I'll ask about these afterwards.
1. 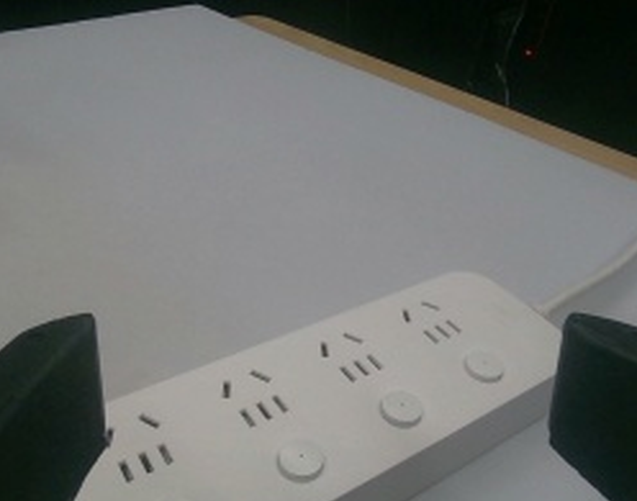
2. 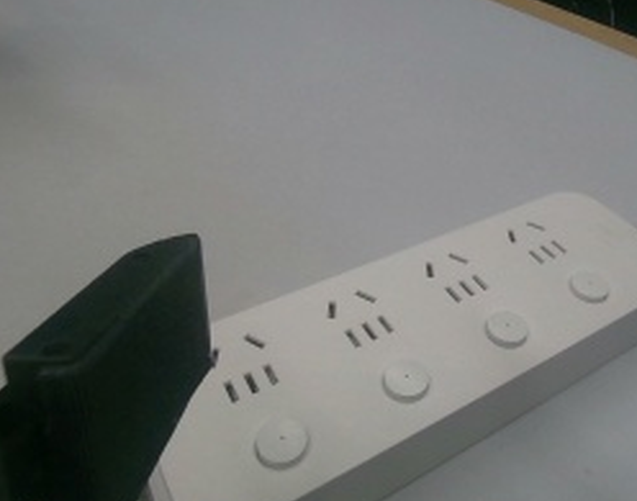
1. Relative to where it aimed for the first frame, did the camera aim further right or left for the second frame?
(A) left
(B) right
A
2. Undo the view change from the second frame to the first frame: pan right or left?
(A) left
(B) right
A
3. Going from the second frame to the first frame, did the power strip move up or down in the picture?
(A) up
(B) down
B
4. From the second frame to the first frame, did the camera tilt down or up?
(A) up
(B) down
A
